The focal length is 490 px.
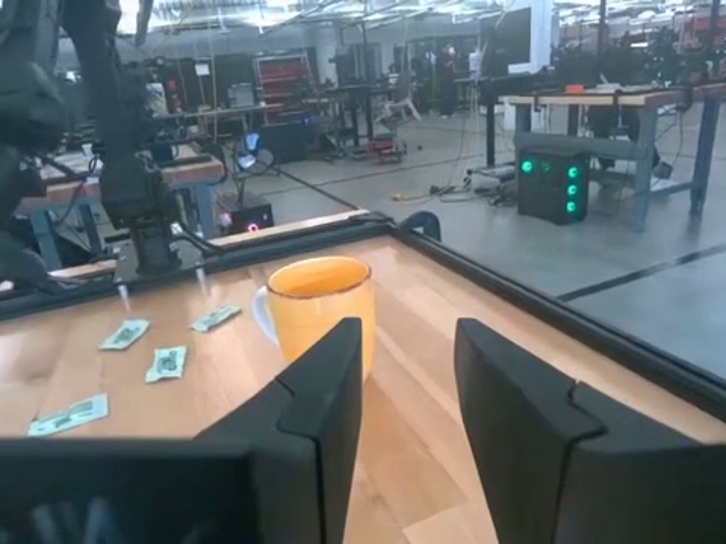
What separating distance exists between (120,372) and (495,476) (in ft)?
1.611

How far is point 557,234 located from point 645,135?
2.823ft

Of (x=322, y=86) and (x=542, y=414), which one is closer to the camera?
(x=542, y=414)

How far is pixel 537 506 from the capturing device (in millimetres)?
66

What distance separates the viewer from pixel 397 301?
1.944ft

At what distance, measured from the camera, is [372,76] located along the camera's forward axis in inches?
185.47

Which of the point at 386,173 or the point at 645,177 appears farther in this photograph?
the point at 386,173

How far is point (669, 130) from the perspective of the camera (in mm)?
3645

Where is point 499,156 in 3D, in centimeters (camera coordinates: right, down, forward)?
(127.6, -108.0, 456.6)

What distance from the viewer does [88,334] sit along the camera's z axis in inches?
22.95

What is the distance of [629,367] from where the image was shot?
1.361 feet

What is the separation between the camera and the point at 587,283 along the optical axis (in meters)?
2.499

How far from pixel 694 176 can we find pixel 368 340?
13.122 feet

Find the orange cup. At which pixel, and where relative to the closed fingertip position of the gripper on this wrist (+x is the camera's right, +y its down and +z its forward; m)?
(321, 310), offset (-0.042, 0.011, 0.264)

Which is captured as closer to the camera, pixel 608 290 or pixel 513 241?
pixel 608 290

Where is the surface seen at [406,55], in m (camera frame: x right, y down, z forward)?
(0.414, -2.092, 4.704)

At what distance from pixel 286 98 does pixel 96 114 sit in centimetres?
418.4

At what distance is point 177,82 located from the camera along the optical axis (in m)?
4.171
